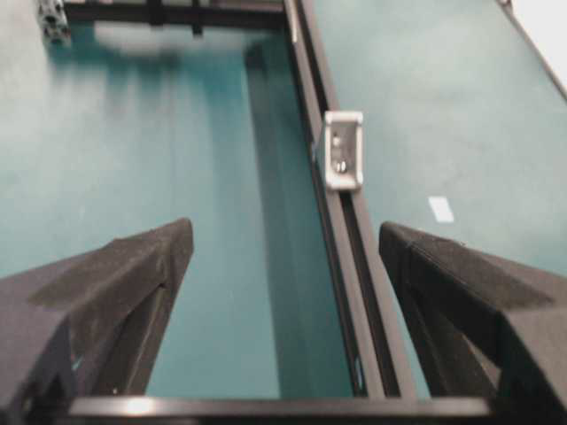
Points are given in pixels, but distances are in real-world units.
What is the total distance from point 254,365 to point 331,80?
0.591 ft

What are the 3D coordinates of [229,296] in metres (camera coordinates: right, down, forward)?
(-0.021, 0.042, 0.272)

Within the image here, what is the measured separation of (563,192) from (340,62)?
17.6 cm

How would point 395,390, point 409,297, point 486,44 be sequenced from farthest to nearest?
point 486,44 → point 395,390 → point 409,297

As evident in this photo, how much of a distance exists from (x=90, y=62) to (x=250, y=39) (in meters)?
0.12

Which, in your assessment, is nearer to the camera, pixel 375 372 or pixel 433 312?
pixel 433 312

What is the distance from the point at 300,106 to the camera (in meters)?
0.34

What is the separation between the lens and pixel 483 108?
397 mm

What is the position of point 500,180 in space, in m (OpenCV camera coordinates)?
(0.141, -0.018, 0.350)

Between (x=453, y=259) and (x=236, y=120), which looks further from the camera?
(x=236, y=120)

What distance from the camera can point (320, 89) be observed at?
340mm

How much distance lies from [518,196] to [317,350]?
0.559 ft

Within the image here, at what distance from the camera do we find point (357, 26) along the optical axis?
45.3 centimetres

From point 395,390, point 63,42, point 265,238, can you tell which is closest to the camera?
point 395,390

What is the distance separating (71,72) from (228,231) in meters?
0.17

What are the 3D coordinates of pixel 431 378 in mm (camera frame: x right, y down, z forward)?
(35, 38, 125)

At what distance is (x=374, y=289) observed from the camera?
0.782ft

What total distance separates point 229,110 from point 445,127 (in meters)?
0.14

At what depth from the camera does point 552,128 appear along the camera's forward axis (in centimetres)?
39.0

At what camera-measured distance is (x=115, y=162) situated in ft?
1.06

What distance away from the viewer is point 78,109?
1.142 feet

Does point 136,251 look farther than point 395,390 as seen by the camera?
No

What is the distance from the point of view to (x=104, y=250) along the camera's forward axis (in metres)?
0.14
